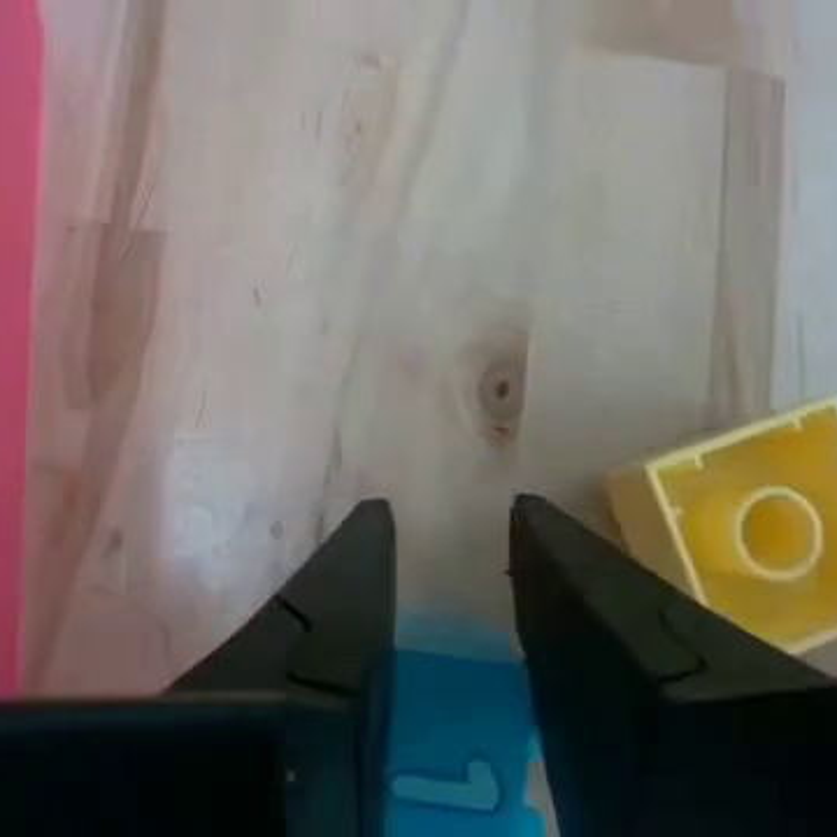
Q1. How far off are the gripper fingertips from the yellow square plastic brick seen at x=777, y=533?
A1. 1.8 inches

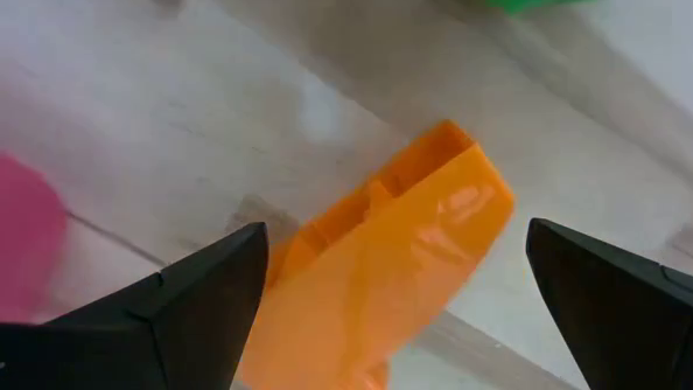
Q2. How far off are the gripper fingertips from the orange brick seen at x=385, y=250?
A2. 0.3 inches

